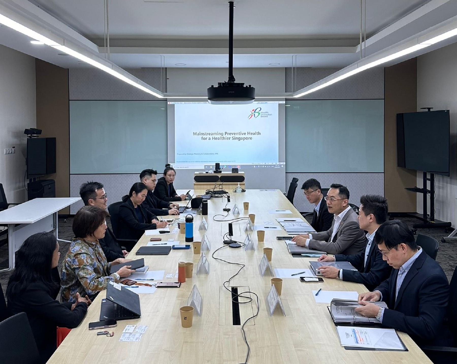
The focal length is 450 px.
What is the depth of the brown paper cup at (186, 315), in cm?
241.2
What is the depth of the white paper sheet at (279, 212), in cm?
606.6
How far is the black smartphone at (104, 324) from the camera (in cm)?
248.6
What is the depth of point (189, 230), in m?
4.316
